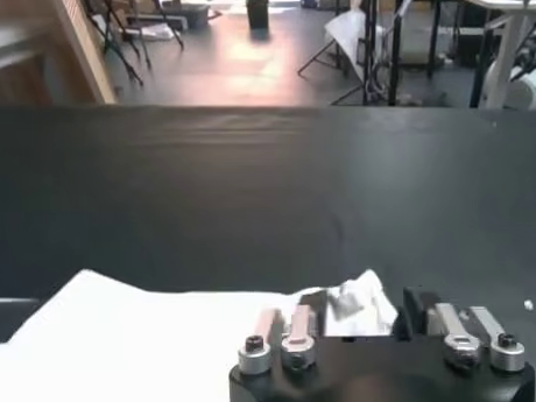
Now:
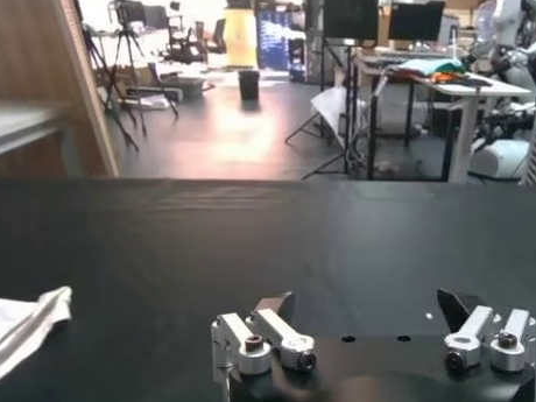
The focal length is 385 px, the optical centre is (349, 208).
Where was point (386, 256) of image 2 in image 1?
[450, 209]
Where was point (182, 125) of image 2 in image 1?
[188, 56]
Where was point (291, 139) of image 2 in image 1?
[305, 70]
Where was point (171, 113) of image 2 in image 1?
[176, 44]
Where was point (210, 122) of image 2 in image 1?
[217, 53]
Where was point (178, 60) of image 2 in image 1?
out of view
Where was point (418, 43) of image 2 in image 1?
out of view
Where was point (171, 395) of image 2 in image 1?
out of view
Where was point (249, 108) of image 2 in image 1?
[259, 38]
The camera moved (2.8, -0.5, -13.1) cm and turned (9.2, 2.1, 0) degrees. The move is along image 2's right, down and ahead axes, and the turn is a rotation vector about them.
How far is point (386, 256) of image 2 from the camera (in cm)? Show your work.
In image 1: (450, 209)
Lens distortion: small
Without the rotation = (450, 209) rotated by (-9.2, -2.1, 0) degrees = (436, 271)
Parallax in x = 436 - 386 = 50 px
Pixels from centre = 436 - 349 = 87 px
Depth = (focal length × move right - pixels from centre × move ahead) / parallax = (385 × 2.8 - 87 × (-13.1)) / 50 = (1078 - (-1139.7)) / 50 = 2217.7 / 50 = 44.4 cm
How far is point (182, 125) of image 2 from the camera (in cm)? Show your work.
In image 1: (188, 56)
Lens distortion: small
Without the rotation = (188, 56) rotated by (-9.2, -2.1, 0) degrees = (179, 122)
Parallax in x = 179 - 182 = -3 px, too small to triangulate
Estimated depth ≈ 388.6 cm
